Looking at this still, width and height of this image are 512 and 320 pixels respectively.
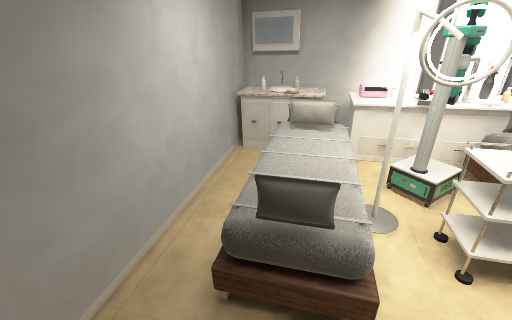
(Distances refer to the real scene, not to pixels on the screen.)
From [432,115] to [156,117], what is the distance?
240.7 centimetres

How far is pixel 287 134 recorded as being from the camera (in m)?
2.702

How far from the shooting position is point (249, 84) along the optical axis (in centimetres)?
414.3

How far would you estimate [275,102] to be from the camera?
3.490 metres

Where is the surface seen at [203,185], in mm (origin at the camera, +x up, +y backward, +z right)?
(-301, -2937, -620)

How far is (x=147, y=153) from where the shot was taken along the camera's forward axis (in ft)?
6.305

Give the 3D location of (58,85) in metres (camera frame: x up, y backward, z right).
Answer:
(0.369, -1.231, -0.978)

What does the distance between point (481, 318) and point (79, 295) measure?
238.4 centimetres

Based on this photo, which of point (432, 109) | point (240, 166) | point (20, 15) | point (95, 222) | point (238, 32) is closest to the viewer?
point (20, 15)

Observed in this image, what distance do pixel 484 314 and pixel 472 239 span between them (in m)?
0.458

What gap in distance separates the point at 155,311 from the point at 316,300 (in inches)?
39.70

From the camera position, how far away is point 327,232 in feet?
4.364

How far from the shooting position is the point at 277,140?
254.9 cm

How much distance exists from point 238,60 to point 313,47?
112.8 centimetres

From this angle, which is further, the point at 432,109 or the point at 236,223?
the point at 432,109

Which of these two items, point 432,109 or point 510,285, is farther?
point 432,109

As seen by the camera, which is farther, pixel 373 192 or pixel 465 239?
pixel 373 192

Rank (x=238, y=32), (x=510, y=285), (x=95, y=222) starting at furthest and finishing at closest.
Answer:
1. (x=238, y=32)
2. (x=510, y=285)
3. (x=95, y=222)

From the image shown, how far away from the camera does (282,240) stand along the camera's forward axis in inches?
52.71

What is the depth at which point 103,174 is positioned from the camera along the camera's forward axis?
1.539m

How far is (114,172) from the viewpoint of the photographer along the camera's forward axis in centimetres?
162.2

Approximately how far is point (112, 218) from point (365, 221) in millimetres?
1579

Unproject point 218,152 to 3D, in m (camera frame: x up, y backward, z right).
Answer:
(0.100, -3.306, -0.499)
